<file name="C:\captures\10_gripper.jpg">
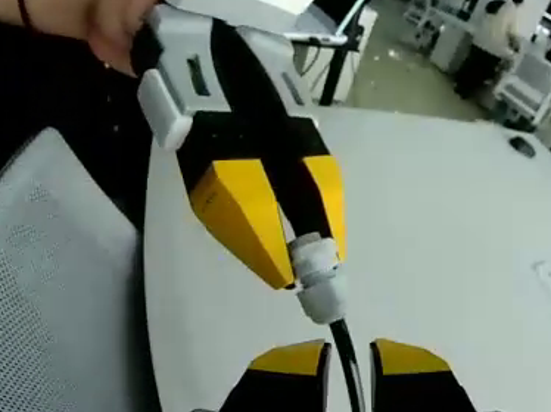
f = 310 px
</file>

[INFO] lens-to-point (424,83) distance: 2.79 meters
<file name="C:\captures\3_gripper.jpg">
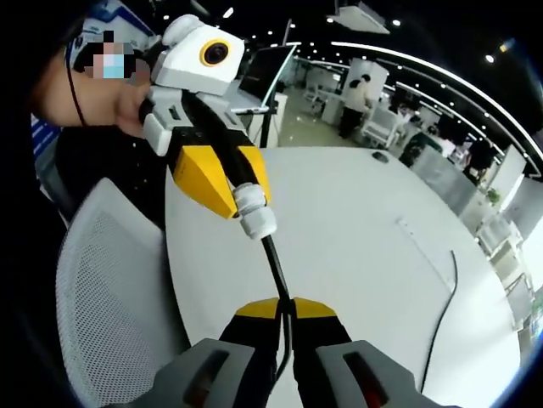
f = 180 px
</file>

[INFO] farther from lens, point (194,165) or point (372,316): point (372,316)
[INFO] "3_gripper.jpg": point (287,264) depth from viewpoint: 0.31 meters
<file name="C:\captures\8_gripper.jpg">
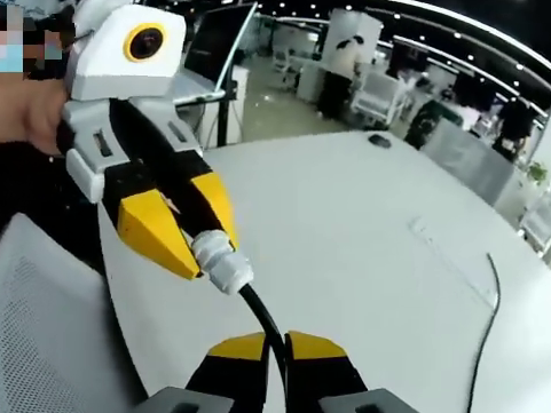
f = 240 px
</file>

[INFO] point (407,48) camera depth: 2.46 meters
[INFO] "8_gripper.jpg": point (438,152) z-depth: 0.91 meters
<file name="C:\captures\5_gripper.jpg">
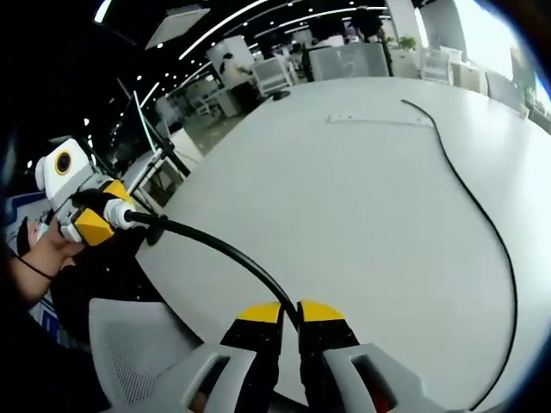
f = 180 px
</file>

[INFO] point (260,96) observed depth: 2.85 meters
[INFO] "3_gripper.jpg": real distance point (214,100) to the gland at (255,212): 0.13 meters
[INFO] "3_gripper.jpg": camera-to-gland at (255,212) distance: 0.10 meters
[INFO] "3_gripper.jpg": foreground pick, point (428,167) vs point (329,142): point (428,167)
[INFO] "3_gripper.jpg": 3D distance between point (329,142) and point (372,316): 2.92 meters
